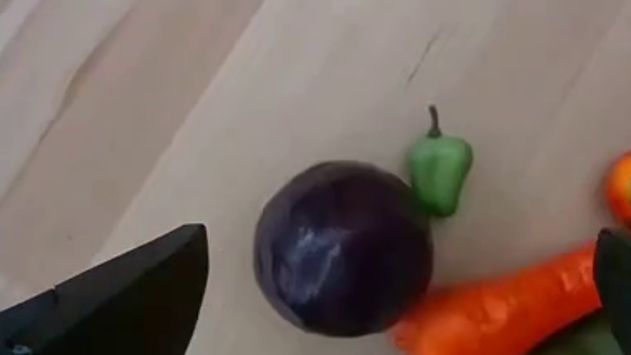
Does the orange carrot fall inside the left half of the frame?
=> no
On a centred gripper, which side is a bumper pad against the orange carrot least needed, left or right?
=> left
